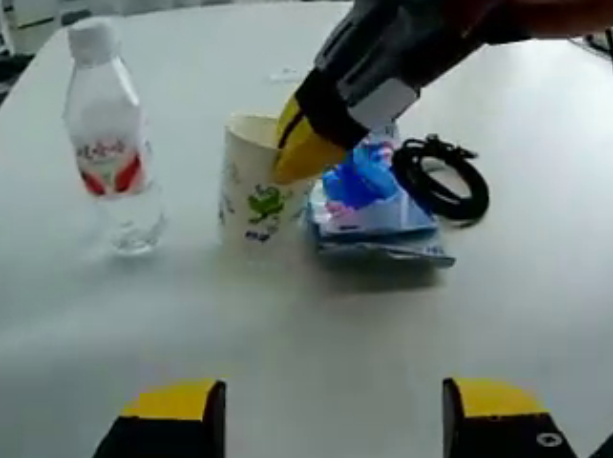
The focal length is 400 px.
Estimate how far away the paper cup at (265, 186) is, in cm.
26.6
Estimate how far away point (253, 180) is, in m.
0.238
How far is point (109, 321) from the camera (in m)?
0.235
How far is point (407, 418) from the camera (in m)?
0.208
